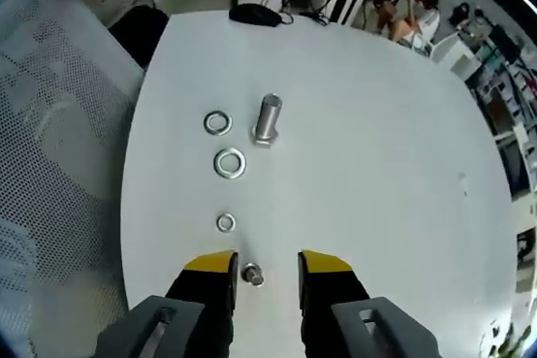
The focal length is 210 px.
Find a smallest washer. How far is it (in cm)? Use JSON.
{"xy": [226, 219], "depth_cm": 20.3}
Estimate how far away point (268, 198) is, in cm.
21.8
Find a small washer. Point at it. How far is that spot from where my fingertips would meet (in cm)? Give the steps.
Where the fingertips would meet: at (276, 245), depth ~ 12.8 cm
Small washer: at (217, 132), depth ~ 24.2 cm
Ahead = object depth - fingertip depth = 24.2 - 12.8 = 11.4 cm
Right of the fingertips ~ -6.1 cm
Down from the fingertips ~ -9.0 cm
Straight-line distance = sqrt(ahead**2 + right**2 + down**2) = sqrt(11.4**2 + (-6.1)**2 + (-9.0)**2) = 15.8 cm
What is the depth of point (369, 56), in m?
0.377
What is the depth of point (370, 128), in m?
0.281
